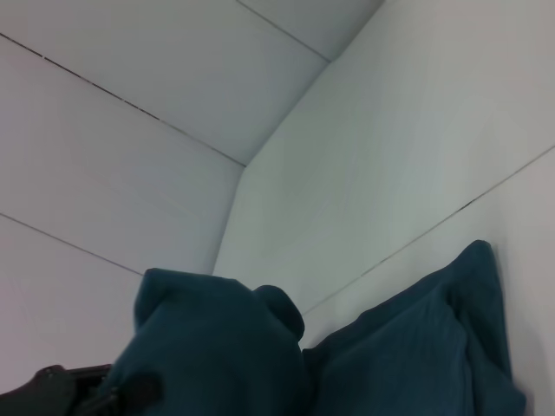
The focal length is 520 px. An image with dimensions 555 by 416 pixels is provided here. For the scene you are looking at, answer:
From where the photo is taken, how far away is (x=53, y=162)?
3.518ft

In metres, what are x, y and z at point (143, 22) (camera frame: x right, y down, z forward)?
(-0.270, -0.365, 1.028)

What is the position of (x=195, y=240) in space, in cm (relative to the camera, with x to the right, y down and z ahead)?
(-19.5, 6.7, 118.0)

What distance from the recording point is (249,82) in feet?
3.671

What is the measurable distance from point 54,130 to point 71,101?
0.085 metres

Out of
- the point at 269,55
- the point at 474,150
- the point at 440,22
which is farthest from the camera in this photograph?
the point at 269,55

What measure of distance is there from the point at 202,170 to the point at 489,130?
2.851 feet

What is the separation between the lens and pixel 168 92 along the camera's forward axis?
115.6 cm

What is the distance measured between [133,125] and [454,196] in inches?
35.30

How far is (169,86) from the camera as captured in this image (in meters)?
1.143

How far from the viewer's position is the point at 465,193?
0.462 metres

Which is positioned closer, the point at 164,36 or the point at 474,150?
the point at 474,150

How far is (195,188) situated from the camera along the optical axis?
1229mm

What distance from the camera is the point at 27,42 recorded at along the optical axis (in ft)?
3.562

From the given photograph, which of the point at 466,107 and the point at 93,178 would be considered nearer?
the point at 466,107

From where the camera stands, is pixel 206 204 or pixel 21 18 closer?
pixel 21 18

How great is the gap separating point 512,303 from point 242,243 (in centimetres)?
73.4

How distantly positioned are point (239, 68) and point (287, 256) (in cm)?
48.6

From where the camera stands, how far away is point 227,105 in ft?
3.847

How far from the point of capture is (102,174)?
44.08 inches

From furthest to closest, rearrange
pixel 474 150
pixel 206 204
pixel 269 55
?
pixel 206 204, pixel 269 55, pixel 474 150

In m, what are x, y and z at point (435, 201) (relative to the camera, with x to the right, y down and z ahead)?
(0.145, -0.009, 0.497)

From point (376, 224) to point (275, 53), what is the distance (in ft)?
1.950
